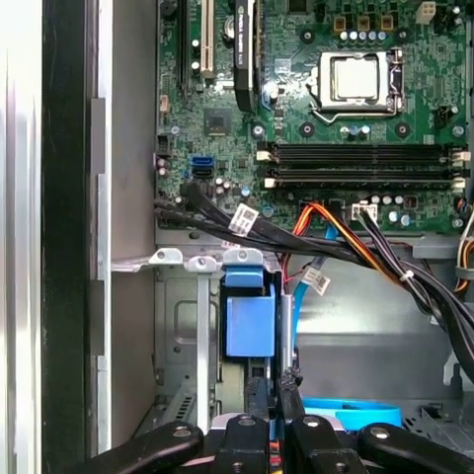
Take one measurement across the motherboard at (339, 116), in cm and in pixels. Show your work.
Actual size ≈ 24.6 cm
Edges: (157, 116), (468, 116)
Size in pixels = 468 − 157 = 311 px
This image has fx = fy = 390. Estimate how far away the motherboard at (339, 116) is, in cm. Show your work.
Distance from the camera = focal length × actual size ÷ size in pixels = 390 × 24.6 ÷ 311 = 30.8 cm
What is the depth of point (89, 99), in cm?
15.9
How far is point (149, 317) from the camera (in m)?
0.31
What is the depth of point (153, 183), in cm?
31.3
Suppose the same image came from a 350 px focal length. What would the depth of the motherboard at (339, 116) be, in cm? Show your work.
Distance from the camera = focal length × actual size ÷ size in pixels = 350 × 24.6 ÷ 311 = 27.7 cm
